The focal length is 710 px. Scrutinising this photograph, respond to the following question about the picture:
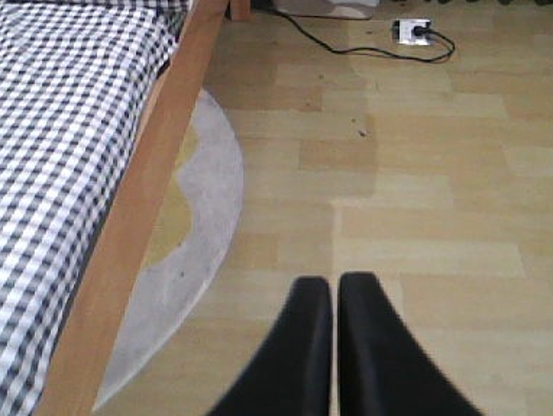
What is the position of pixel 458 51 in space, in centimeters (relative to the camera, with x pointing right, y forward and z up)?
(55.7, 213.6, 47.9)

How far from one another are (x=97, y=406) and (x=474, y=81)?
4.393 feet

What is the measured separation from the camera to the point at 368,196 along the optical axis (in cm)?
159.8

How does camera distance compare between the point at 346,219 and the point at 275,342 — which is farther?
the point at 346,219

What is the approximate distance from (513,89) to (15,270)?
5.194 ft

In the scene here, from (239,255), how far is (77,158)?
24.14 inches

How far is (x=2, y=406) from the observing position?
2.136 ft

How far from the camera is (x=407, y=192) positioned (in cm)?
161.1

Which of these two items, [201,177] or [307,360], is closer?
[307,360]

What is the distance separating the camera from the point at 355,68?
205.0cm

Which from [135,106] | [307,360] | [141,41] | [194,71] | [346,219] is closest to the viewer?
[307,360]

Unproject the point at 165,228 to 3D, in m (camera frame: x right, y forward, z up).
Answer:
(-0.224, 1.496, -0.040)

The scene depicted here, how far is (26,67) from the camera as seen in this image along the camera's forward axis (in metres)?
1.04

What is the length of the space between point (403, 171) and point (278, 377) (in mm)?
1609

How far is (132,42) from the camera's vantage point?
110.9cm

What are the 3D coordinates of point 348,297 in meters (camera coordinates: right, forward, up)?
(0.011, 0.108, -0.013)

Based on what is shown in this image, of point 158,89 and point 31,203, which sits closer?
point 31,203

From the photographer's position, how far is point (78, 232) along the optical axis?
827 mm

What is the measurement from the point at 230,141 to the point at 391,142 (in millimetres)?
397

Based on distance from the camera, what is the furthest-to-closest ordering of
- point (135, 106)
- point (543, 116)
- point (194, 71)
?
1. point (543, 116)
2. point (194, 71)
3. point (135, 106)

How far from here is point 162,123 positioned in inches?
46.52

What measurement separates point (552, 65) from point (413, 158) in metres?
0.68

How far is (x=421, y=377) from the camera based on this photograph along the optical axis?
0.285 ft
